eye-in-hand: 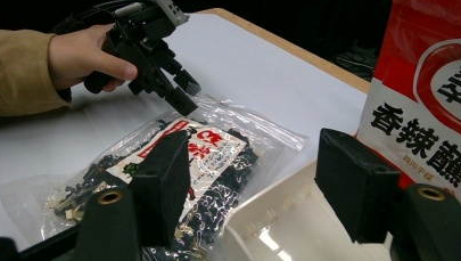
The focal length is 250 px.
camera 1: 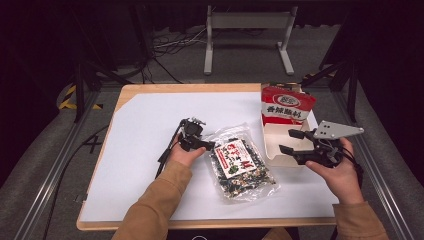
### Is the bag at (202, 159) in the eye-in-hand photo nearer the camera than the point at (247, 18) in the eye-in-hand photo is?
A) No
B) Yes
B

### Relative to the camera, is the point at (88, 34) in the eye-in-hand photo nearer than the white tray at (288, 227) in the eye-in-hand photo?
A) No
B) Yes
A

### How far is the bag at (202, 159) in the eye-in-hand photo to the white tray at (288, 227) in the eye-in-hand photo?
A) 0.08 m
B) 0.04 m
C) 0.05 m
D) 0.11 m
D

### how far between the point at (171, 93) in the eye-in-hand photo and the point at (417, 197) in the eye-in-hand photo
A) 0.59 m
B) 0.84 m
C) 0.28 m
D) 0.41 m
C

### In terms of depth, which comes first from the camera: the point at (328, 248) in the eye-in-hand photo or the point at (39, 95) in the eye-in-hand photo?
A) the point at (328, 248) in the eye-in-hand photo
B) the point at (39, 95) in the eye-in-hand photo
A

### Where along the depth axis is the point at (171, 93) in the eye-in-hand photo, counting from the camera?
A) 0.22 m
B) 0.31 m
B

